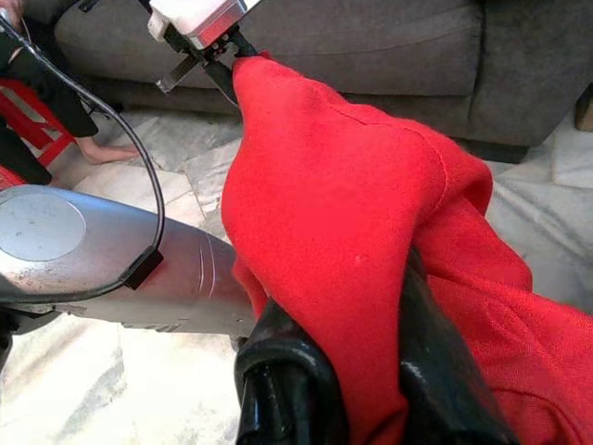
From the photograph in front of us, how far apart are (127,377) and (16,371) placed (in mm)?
320

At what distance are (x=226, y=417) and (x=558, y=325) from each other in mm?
791

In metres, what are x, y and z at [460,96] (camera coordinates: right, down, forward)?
(0.369, -0.267, 0.822)

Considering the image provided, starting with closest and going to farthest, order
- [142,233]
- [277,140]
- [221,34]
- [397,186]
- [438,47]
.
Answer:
[397,186] → [277,140] → [221,34] → [142,233] → [438,47]

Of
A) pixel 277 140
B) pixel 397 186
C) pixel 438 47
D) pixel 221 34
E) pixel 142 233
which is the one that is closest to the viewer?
pixel 397 186

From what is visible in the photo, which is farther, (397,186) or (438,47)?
(438,47)

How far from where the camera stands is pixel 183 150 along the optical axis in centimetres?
129.6

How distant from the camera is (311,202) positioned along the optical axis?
67 millimetres

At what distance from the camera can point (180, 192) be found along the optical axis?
1.161m

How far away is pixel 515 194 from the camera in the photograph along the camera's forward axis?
92.4cm

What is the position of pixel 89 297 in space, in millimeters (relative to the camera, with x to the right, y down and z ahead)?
(-134, 52, 244)

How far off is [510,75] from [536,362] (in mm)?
833

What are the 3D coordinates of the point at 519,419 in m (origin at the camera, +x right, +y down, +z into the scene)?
(0.045, 0.041, 0.075)

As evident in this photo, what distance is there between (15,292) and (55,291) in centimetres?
2.0

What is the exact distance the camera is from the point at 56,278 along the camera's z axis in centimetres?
23.4

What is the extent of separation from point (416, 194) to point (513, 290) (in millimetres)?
50

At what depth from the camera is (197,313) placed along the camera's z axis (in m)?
0.313

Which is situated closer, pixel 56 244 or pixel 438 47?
pixel 56 244

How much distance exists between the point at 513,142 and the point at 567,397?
36.51 inches

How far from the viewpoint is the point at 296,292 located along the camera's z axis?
2.33 inches

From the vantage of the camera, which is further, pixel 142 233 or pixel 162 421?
pixel 162 421

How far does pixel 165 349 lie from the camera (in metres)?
0.871

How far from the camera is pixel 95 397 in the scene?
845 millimetres
